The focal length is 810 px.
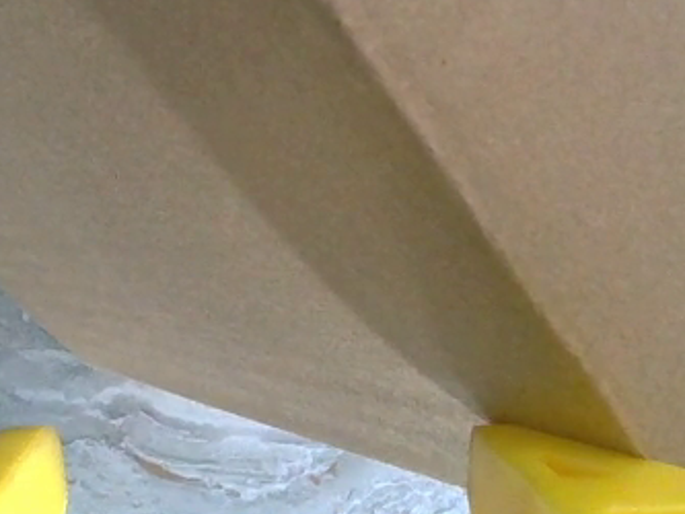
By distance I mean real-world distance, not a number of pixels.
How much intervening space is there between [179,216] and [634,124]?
0.163ft

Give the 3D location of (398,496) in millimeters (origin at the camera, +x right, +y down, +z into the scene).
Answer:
(18, 81, 290)

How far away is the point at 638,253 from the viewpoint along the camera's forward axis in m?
0.08

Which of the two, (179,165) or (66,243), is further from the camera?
(66,243)

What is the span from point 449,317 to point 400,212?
15 millimetres

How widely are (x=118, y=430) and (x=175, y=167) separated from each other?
6.10 inches

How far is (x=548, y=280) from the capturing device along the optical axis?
72 mm

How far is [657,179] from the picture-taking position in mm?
85

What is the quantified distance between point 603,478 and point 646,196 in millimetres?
27

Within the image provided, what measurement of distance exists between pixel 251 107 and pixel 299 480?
211mm

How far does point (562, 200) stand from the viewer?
7.3 cm

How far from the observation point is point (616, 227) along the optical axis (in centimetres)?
7.9

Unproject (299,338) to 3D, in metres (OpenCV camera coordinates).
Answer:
(-0.006, 0.010, 0.105)

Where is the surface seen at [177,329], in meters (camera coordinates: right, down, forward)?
(-0.027, 0.012, 0.130)

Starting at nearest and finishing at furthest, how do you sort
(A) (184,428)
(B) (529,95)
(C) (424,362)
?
(B) (529,95) < (C) (424,362) < (A) (184,428)

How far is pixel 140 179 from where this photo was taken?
0.09 m

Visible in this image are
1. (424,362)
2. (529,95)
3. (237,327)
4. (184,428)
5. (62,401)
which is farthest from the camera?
(184,428)

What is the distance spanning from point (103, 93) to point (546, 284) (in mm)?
46

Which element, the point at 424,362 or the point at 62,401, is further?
the point at 62,401

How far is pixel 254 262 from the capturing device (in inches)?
3.66

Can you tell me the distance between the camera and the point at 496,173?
0.07 meters

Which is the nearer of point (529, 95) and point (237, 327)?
point (529, 95)

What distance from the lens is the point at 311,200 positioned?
7.6cm
